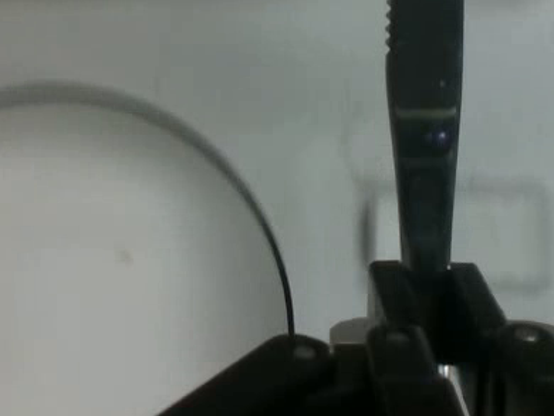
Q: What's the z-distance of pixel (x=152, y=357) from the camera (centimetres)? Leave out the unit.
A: 33.5
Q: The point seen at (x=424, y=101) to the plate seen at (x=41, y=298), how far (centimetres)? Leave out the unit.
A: 21.7
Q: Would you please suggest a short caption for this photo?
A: Gripper holding a dark, ridged object
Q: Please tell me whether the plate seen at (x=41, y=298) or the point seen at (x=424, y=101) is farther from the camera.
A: plate
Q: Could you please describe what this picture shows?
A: A black gripper holds a long, dark object with a ridged edge above a pale surface, with part of a large, round, white plate-like object on the left.
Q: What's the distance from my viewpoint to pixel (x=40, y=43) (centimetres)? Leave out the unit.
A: 34.4
